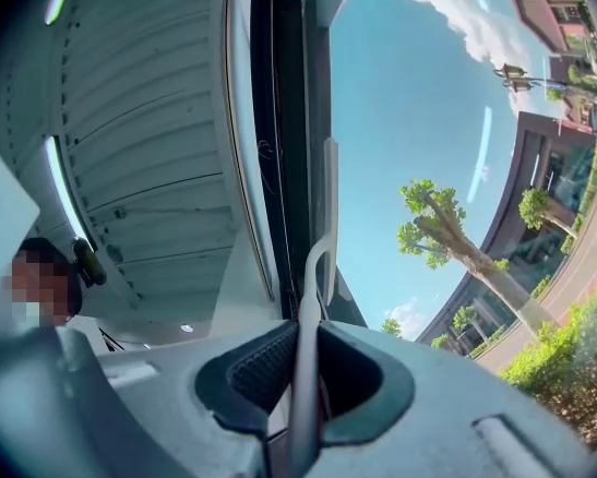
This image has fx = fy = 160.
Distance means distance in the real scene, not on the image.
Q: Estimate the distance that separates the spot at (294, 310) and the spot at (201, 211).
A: Roughly 129.6 centimeters.
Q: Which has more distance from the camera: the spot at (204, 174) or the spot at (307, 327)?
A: The spot at (204, 174) is further.
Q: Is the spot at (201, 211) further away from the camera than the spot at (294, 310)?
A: yes
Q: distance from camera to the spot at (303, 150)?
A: Depth: 32.3 centimeters.
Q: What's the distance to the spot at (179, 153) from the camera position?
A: Looks like 105.8 centimeters.
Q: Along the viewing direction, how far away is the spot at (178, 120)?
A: It's roughly 93.7 centimeters from the lens.
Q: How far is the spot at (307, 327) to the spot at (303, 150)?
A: Looks like 33.2 centimeters.
